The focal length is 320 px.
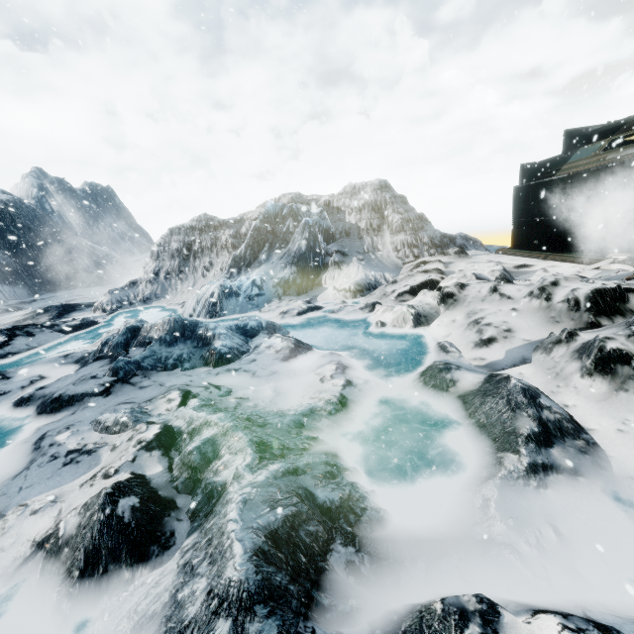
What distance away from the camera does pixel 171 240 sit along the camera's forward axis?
22.0 meters

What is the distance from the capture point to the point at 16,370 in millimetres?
9664

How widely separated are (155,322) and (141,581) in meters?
7.14

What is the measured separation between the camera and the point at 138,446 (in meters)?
4.48

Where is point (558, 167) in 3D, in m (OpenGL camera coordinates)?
(9.37, 5.79, -12.32)

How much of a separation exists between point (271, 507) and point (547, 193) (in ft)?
48.0

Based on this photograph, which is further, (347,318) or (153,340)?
(347,318)

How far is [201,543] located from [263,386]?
11.9ft

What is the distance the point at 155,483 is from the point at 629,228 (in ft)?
42.5

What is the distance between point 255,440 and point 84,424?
12.3 ft

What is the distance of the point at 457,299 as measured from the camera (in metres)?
9.05

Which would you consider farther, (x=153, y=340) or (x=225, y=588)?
(x=153, y=340)

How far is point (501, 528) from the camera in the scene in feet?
10.2

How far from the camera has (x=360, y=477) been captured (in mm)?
4043

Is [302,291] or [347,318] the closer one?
[347,318]

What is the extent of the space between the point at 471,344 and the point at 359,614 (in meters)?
5.61

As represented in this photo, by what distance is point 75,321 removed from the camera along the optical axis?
15.0 m

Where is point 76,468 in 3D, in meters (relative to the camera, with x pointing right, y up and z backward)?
(-3.46, -2.18, -4.57)

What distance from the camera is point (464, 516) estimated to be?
3342 mm

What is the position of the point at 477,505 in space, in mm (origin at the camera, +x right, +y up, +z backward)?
(1727, -2024, -3400)

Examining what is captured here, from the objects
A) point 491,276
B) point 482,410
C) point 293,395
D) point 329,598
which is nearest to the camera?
point 329,598

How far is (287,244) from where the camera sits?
1834 centimetres

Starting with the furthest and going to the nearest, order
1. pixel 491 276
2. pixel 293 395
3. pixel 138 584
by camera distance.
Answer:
pixel 491 276 → pixel 293 395 → pixel 138 584
